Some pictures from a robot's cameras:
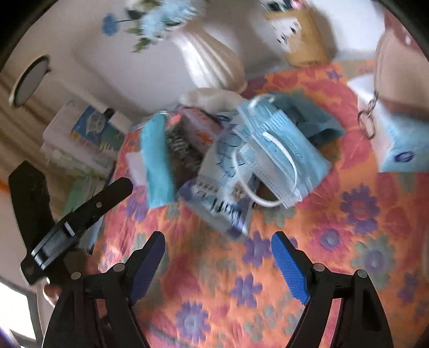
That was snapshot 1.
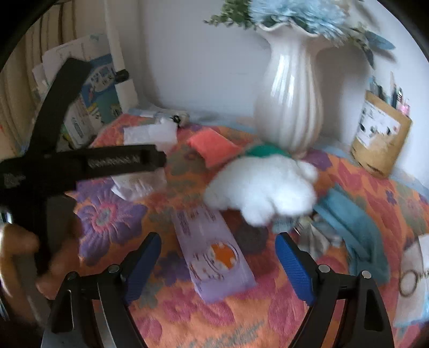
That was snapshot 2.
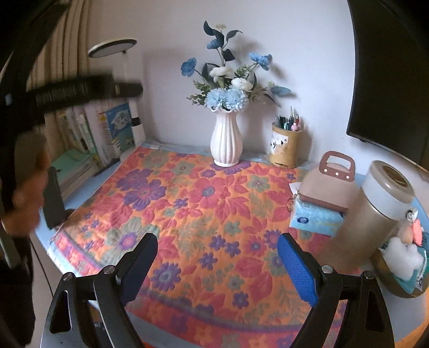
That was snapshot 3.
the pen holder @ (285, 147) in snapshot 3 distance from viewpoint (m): 0.43
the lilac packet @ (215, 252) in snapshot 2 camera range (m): 0.11
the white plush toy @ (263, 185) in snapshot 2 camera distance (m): 0.12
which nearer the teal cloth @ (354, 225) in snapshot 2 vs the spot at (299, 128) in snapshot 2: teal cloth @ (354, 225) in snapshot 2
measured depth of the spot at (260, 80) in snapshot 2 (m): 0.25
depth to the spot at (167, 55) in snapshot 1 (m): 0.29
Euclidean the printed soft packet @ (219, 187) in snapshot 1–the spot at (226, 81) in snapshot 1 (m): 0.19
